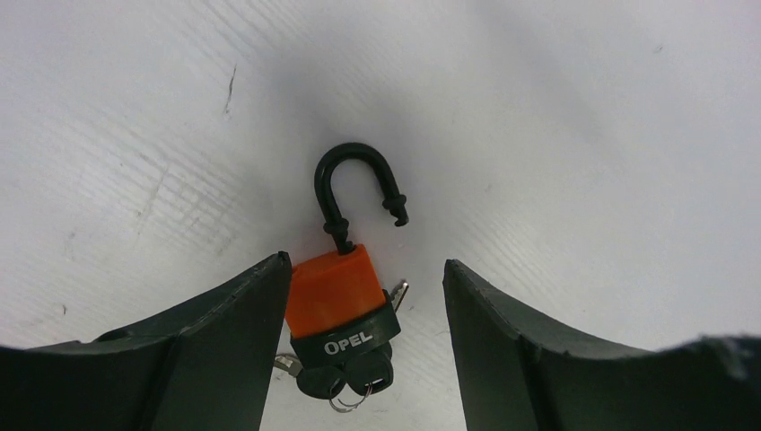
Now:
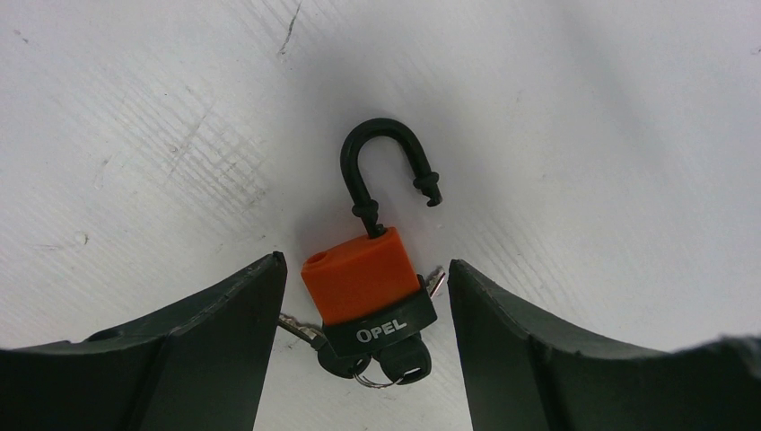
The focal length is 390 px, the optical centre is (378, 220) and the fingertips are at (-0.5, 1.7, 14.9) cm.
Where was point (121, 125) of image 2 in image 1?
[82, 199]
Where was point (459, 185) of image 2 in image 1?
[420, 203]
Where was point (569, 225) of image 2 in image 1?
[524, 226]
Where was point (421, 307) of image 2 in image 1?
[386, 320]
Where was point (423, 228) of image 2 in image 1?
[386, 249]
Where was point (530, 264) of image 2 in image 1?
[491, 267]
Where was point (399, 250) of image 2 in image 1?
[367, 265]
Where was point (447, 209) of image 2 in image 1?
[410, 228]
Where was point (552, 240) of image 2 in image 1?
[509, 241]
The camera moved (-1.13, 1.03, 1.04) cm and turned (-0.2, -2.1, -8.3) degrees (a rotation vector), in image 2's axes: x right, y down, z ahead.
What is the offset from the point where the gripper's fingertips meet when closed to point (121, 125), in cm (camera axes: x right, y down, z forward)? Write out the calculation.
In image 1: (82, 199)
Lens distortion: small
Corrected for the turn = (82, 199) rotated by (0.2, 2.1, 8.3) degrees = (110, 158)
Shift in y = 158 - 125 = 33 px
Pixels from centre = 158 - 220 = -62 px
Depth = (focal length · move down - pixels from centre · move ahead) / shift = (390 · 1.03 - (-62) · 1.04) / 33 = (401.7 - (-64.48)) / 33 = 466.18 / 33 = 14.1 cm
Right of the camera = (x - centre x) · depth / focal length = (121 - 378) · 14.1 / 390 = -9.3 cm
Down from the camera = (y - centre y) · depth / focal length = (125 - 220) · 14.1 / 390 = -3.4 cm
From the fingertips = (right, down, depth) - fingertips = (-9.3, -3.4, 14.1) - (-0.5, 1.7, 14.9) = (-8.8, -5.1, -0.8) cm
Between the fingers? no
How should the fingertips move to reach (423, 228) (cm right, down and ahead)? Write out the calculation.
In image 1: (386, 249)
Lens distortion: small
Corrected for the turn = (386, 249) rotated by (0.2, 2.1, 8.3) degrees = (396, 250)
Shift in x = 396 - 423 = -27 px
Pixels from centre = 396 - 378 = 18 px
Depth = (focal length · move right - pixels from centre · move ahead) / shift = (390 · (-1.13) - 18 · 1.04) / (-27) = (-440.7 - 18.72) / (-27) = -459.42 / (-27) = 17.0 cm
Right of the camera = (x - centre x) · depth / focal length = (423 - 378) · 17.0 / 390 = 2.0 cm
Down from the camera = (y - centre y) · depth / focal length = (228 - 220) · 17.0 / 390 = 0.3 cm
From the fingertips = (right, down, depth) - fingertips = (2.0, 0.3, 17.0) - (-0.5, 1.7, 14.9) = (2.5, -1.4, 2.1) cm
Between the fingers? no
